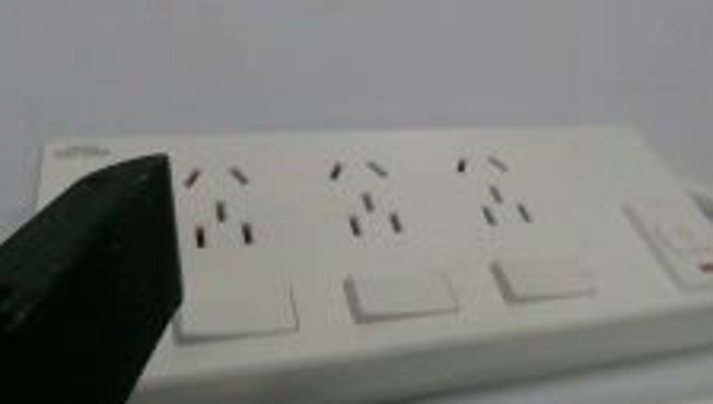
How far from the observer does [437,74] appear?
0.32 metres

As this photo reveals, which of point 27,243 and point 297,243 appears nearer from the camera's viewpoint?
point 27,243

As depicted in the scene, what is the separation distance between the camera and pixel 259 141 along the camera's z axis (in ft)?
0.74

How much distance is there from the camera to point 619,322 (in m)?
0.20

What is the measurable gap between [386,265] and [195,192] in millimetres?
60

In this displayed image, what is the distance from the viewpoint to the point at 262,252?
0.19 metres

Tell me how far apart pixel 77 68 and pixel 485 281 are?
0.597ft

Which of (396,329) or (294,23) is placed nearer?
(396,329)

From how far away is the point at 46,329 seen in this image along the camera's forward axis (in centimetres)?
7.0

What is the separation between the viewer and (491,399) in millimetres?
200

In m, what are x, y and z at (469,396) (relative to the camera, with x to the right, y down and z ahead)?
(0.032, 0.055, 0.199)

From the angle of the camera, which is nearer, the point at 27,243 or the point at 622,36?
the point at 27,243

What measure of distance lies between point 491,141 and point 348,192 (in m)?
0.06

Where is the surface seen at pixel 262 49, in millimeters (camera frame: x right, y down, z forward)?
(-41, -68, 306)

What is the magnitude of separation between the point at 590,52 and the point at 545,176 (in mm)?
152

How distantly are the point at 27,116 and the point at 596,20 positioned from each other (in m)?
0.30

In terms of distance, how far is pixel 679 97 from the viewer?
1.113 ft

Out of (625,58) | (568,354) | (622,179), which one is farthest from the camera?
(625,58)

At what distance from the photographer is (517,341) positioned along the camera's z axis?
18.9cm

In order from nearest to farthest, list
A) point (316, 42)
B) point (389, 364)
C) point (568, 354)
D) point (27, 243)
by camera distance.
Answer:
point (27, 243)
point (389, 364)
point (568, 354)
point (316, 42)

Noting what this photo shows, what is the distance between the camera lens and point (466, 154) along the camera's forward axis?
23.8 cm

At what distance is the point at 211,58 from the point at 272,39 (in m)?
0.03

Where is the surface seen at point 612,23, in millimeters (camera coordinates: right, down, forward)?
(148, -102, 384)
